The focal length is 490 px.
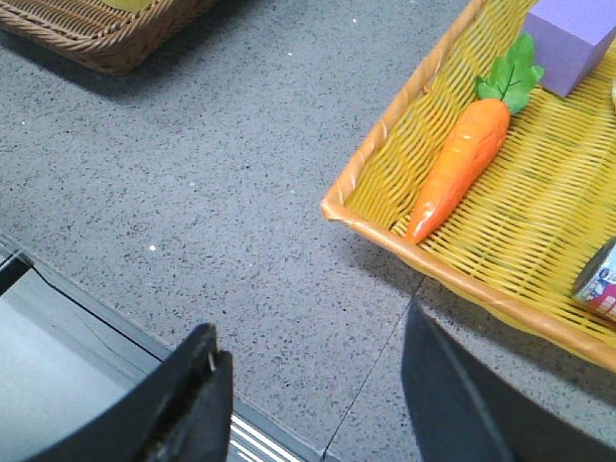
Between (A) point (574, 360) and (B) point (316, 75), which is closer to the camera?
(A) point (574, 360)

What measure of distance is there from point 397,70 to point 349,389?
0.304 m

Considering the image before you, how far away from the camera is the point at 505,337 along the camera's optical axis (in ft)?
1.072

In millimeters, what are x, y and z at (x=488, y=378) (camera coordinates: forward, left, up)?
(84, -30, -25)

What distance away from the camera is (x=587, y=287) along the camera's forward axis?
30.2cm

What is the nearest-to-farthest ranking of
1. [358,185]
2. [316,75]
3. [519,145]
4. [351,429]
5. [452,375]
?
[452,375]
[351,429]
[358,185]
[519,145]
[316,75]

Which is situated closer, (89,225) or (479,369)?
(479,369)

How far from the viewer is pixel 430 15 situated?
0.521 metres

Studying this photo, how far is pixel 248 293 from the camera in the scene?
342mm

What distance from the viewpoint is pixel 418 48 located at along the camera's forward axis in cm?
48.9

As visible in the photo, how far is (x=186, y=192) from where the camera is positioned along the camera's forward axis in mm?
389

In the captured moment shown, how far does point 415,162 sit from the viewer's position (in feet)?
1.200

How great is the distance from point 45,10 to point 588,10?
0.499 m

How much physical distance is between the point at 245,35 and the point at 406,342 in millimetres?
453

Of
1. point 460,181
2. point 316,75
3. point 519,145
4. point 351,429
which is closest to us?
point 351,429

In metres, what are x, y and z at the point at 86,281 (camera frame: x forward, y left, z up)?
(0.346, 0.154, -0.035)

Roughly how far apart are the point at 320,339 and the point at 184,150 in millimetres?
198

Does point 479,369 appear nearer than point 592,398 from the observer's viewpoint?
Yes

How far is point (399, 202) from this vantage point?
0.357 meters

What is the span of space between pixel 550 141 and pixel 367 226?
21.9 centimetres

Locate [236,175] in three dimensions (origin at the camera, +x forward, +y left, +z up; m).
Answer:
(0.399, 0.058, 0.045)

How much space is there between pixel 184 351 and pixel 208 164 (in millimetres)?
322

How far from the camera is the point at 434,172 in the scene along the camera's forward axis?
0.359 meters
